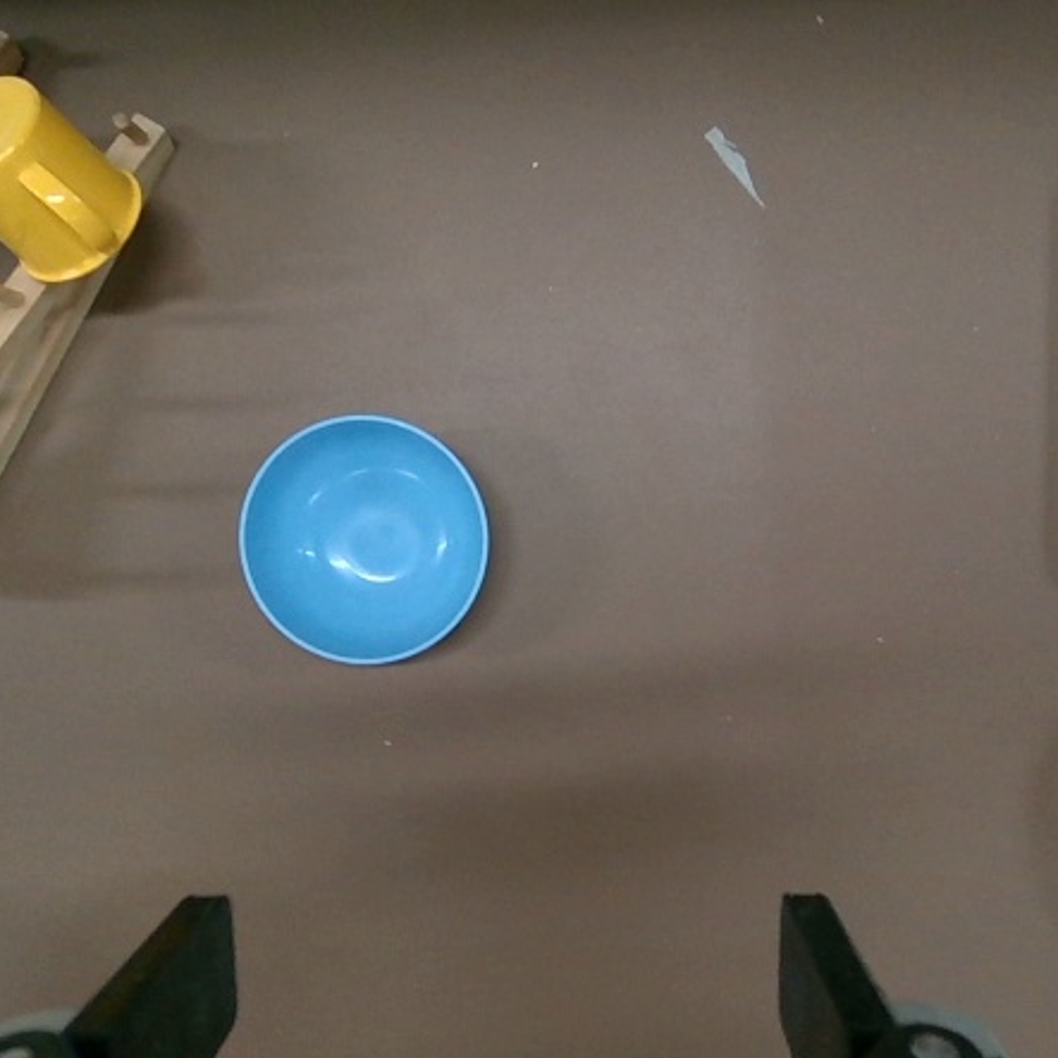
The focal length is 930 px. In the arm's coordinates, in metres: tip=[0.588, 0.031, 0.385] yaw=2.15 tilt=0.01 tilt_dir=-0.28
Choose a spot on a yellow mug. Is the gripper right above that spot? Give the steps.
Yellow mug: at (1, 149)
Going straight down, the gripper lands at: (558, 607)
Error right in the image ≈ -0.248 m
Error up in the image ≈ 0.233 m
Image right, in the arm's axes = (cos(yaw), sin(yaw)) = (cos(2.15), sin(2.15)) = (-0.547, 0.837)
Image up, in the arm's axes = (-sin(yaw), cos(yaw)) = (-0.837, -0.547)
Move = error right × image right + error up × image up = -0.248 × (-0.547, 0.837) + 0.233 × (-0.837, -0.547) = (-0.059, -0.335) m
Goal = tip + move = (0.588, 0.031) + (-0.059, -0.335) = (0.529, -0.304) m
Length of the move = √((-0.059)² + (-0.335)²) = 0.340 m
Lined up (within 0.02 m)? 0.340 ≥ 0.02, so no
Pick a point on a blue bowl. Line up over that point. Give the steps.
Blue bowl: at (361, 531)
Going straight down, the gripper lands at: (558, 607)
Error right in the image ≈ -0.112 m
Error up in the image ≈ 0.048 m
Image right, in the arm's axes = (cos(yaw), sin(yaw)) = (cos(2.15), sin(2.15)) = (-0.547, 0.837)
Image up, in the arm's axes = (-sin(yaw), cos(yaw)) = (-0.837, -0.547)
Move = error right × image right + error up × image up = -0.112 × (-0.547, 0.837) + 0.048 × (-0.837, -0.547) = (0.021, -0.120) m
Goal = tip + move = (0.588, 0.031) + (0.021, -0.120) = (0.609, -0.089) m
Length of the move = √(0.021² + (-0.120)²) = 0.122 m
Lined up to begin with (within 0.02 m)? 0.122 ≥ 0.02, so no
